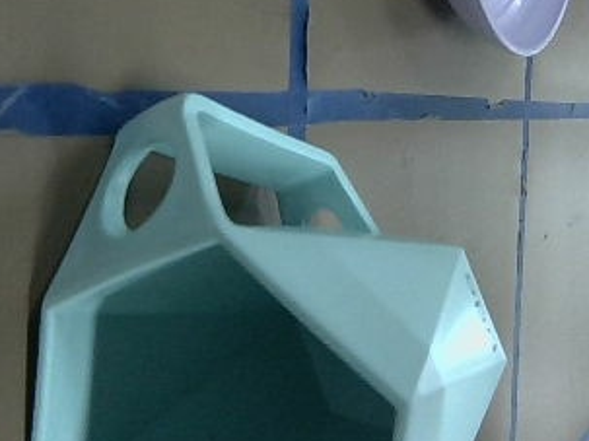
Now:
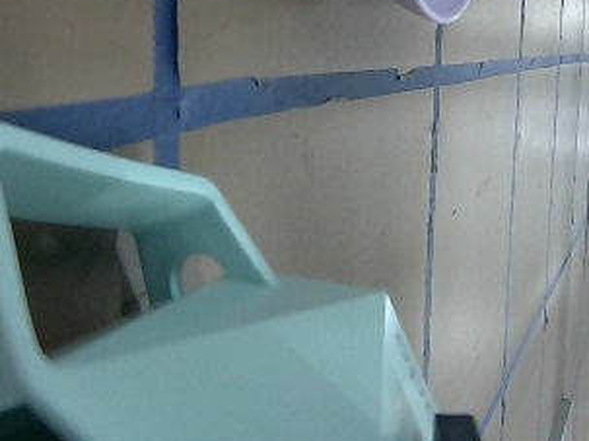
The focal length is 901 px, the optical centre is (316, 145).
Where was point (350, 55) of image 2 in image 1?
[444, 82]
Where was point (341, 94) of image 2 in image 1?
[436, 113]
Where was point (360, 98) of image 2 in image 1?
[453, 119]
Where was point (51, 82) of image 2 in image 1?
[222, 75]
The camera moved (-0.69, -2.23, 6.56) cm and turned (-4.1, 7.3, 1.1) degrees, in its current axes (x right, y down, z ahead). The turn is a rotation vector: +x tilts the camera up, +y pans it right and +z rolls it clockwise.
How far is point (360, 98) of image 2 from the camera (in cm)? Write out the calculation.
Same point in image 1: (453, 119)
Lens distortion: small
Without the rotation = (453, 119) rotated by (4.1, -7.3, -1.1) degrees = (336, 53)
Disparity in y = 53 - 98 = -45 px
Pixels from centre = 53 - 145 = -92 px
Depth = (focal length · move down - pixels from centre · move ahead) / disparity = (901 · (-2.23) - (-92) · 6.56) / (-45) = (-2009.23 - (-603.52)) / (-45) = -1405.71 / (-45) = 31.2 cm
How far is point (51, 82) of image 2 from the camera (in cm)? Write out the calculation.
Same point in image 1: (222, 75)
Lens distortion: small
Without the rotation = (222, 75) rotated by (4.1, -7.3, -1.1) degrees = (100, 10)
Disparity in y = 10 - 82 = -72 px
Pixels from centre = 10 - 145 = -135 px
Depth = (focal length · move down - pixels from centre · move ahead) / disparity = (901 · (-2.23) - (-135) · 6.56) / (-72) = (-2009.23 - (-885.6)) / (-72) = -1123.63 / (-72) = 15.6 cm
